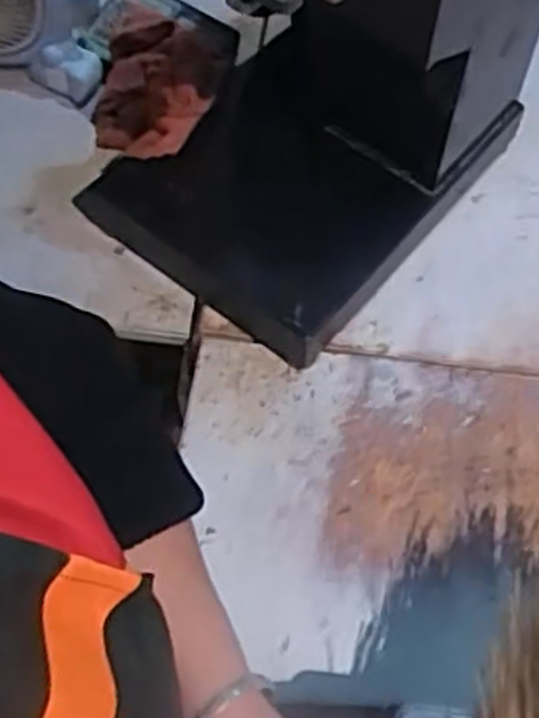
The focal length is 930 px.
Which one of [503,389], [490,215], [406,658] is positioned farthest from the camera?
[490,215]

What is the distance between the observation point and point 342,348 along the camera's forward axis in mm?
828

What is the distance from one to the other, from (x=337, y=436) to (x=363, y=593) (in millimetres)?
134

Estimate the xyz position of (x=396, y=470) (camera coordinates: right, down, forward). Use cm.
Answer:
(10.8, 9.3, 77.4)

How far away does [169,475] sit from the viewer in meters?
0.498

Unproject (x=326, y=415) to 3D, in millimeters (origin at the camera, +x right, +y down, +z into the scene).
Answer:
(51, 48, 801)

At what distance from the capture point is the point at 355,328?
83.6 centimetres

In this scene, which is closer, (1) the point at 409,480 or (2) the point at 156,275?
(1) the point at 409,480

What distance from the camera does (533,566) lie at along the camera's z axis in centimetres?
73.1

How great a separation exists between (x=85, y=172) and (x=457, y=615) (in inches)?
20.83

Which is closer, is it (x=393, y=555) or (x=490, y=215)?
(x=393, y=555)

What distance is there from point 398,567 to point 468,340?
0.224 meters

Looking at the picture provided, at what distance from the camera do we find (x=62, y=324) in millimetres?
484

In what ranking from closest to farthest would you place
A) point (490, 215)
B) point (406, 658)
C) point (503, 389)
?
point (406, 658) → point (503, 389) → point (490, 215)

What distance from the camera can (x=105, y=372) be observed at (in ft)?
1.624

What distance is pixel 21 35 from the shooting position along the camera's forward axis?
917 mm

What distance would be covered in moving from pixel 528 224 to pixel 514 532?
327mm

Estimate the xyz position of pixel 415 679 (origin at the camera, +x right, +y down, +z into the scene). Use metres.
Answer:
(0.111, 0.239, 0.701)

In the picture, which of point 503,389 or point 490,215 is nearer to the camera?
point 503,389

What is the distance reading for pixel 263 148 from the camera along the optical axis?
2.877 ft

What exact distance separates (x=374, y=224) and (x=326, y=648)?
0.360 metres

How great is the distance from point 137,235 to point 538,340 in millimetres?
377

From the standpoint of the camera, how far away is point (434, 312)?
0.853 meters
